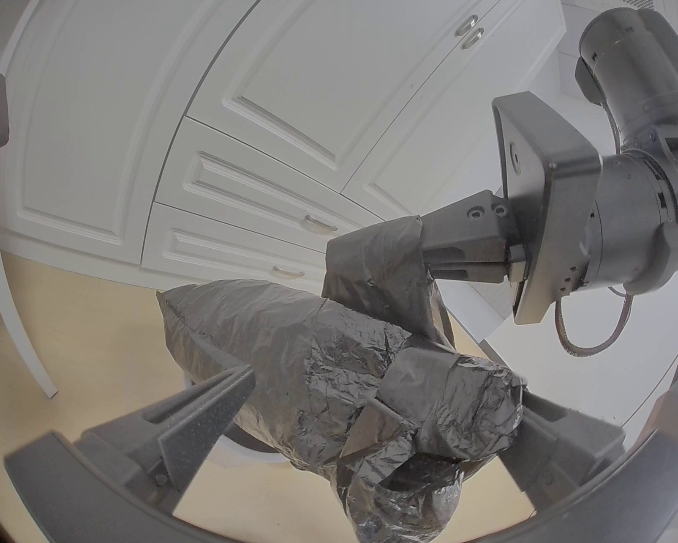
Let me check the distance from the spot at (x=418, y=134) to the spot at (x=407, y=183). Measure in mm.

155

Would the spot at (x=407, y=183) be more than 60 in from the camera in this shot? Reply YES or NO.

NO.

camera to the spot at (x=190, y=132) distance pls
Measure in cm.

31.6

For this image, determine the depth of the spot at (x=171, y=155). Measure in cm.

32.7

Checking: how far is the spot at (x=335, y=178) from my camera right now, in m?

0.527

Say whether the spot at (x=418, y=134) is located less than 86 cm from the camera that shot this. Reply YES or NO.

YES.

